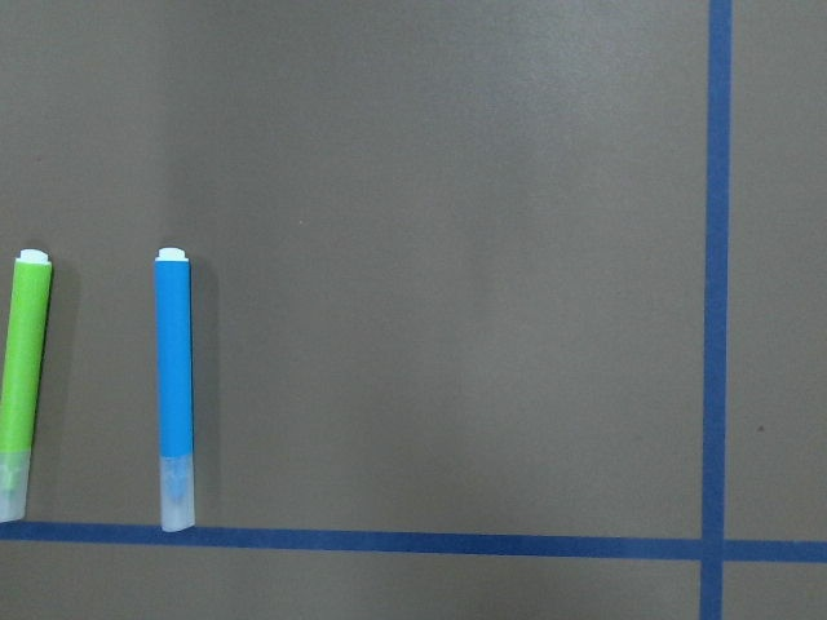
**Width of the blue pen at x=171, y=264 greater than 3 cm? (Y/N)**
N.

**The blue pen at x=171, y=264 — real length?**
13.4 cm.

